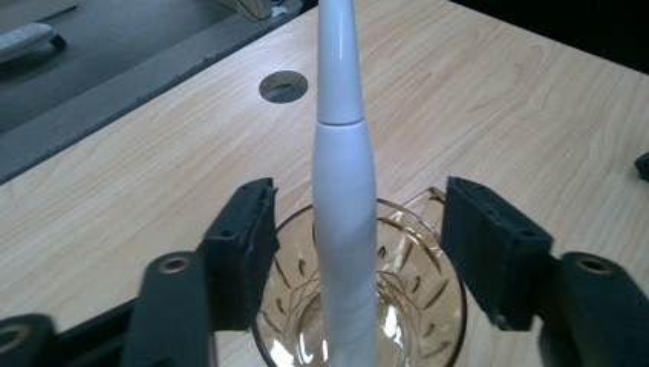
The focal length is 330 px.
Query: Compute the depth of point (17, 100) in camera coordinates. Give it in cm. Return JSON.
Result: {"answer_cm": 124.7}
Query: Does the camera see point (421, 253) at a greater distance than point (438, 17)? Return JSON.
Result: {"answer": false}
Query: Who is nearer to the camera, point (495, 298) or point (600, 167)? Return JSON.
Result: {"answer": "point (495, 298)"}
